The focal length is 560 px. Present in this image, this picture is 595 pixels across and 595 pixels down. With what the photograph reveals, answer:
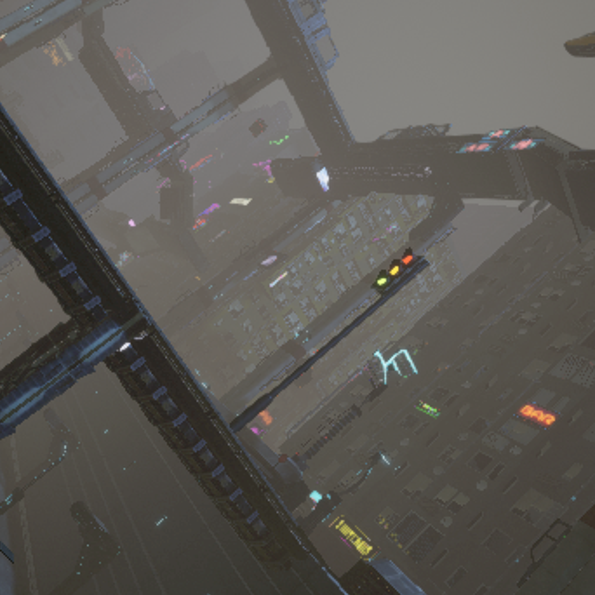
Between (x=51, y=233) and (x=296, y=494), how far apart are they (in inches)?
739

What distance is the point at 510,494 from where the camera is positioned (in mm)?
35197

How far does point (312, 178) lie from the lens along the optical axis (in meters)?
65.3

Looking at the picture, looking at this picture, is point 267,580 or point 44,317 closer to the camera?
point 267,580

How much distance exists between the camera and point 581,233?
38478 millimetres

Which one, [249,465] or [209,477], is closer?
[209,477]

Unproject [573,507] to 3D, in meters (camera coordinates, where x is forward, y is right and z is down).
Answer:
(33.42, 14.46, 11.20)

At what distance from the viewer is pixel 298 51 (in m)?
53.0

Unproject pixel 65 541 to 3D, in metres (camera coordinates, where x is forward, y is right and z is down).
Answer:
(30.95, -13.43, 13.96)

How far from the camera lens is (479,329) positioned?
1893 inches

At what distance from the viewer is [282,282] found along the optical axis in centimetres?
7533

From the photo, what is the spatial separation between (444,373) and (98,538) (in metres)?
26.9

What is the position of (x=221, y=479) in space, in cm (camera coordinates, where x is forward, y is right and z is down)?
(2081, -295, 670)

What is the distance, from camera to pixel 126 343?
18.1 meters

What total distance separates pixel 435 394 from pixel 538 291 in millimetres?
12024

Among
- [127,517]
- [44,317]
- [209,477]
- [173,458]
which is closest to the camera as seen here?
[209,477]

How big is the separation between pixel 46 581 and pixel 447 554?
2212cm

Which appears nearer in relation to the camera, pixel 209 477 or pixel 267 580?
pixel 209 477

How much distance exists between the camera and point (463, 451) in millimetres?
36785

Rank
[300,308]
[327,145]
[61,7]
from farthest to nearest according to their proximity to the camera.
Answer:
[300,308] → [327,145] → [61,7]

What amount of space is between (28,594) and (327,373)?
189 feet

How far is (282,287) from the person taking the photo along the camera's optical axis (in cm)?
7506

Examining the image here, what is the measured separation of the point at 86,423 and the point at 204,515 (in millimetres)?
16921
